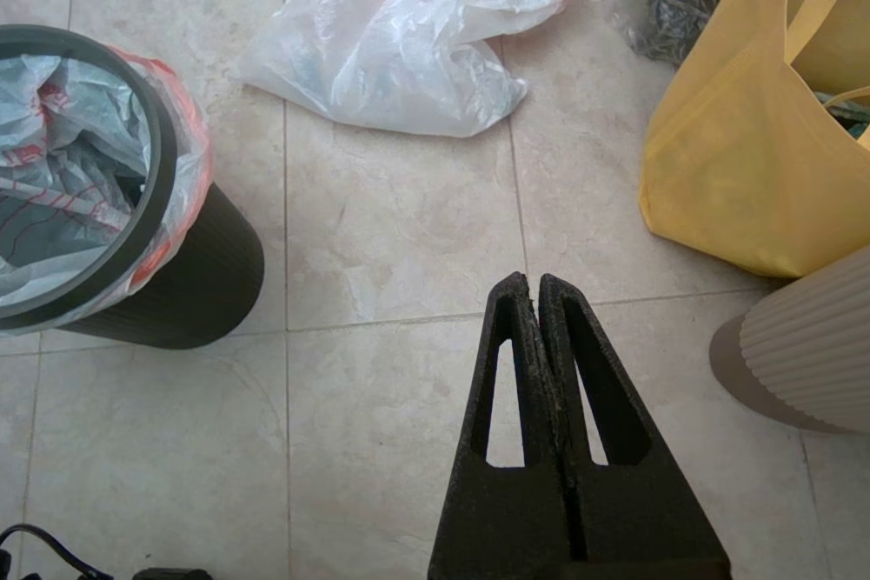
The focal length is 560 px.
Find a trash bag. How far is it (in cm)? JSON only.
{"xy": [388, 63], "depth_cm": 66.9}
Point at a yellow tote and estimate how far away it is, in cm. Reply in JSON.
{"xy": [773, 192], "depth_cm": 52.9}
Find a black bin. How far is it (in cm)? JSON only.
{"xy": [198, 296], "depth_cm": 57.9}
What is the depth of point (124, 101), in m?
0.48
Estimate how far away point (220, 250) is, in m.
0.58
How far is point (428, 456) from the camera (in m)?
0.66
